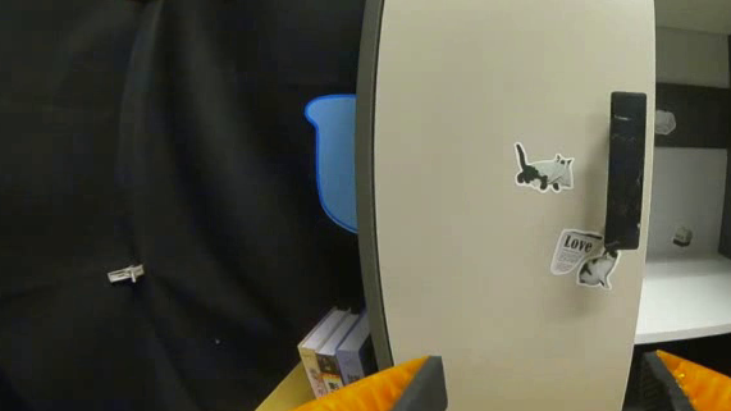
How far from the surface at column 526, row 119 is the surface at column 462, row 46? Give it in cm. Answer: 9.3
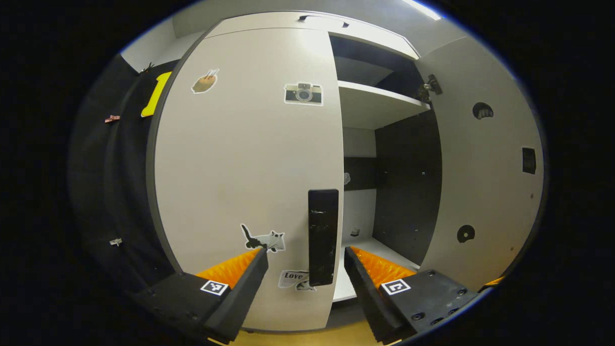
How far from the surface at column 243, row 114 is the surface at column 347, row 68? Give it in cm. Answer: 37.5
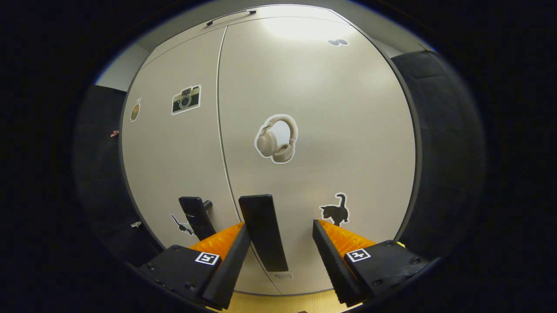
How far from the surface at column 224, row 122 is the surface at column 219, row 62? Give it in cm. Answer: 10.4
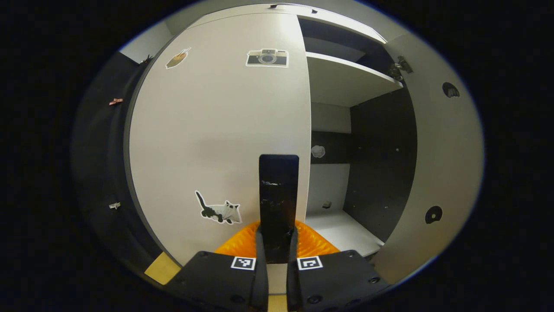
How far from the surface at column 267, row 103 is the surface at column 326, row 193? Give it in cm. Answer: 44.5
